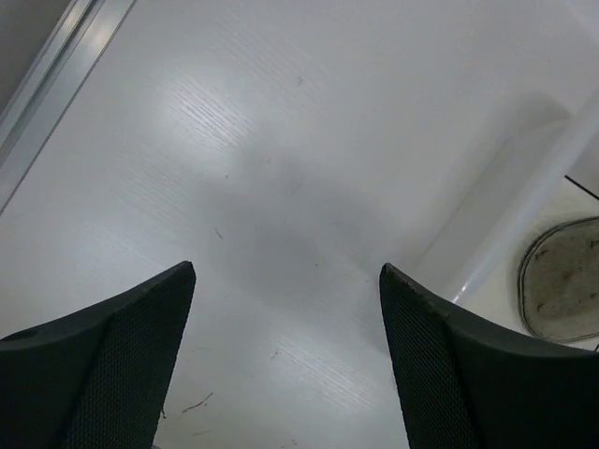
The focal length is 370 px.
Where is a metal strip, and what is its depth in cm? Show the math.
Position in the image: (48, 94)
Opposite edges: (24, 79), (67, 106)
Span in pixels = sqrt((67 - 24)^2 + (106 - 79)^2) = 51 px
True span: about 4.4 cm
Distance from the camera = focal length * true span / span in pixels = 370 * 4.4 / 51 = 31.9 cm
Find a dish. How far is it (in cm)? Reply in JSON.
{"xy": [566, 276], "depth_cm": 40.7}
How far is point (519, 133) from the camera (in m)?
0.385
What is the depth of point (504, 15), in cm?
36.4
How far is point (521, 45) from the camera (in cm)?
37.2
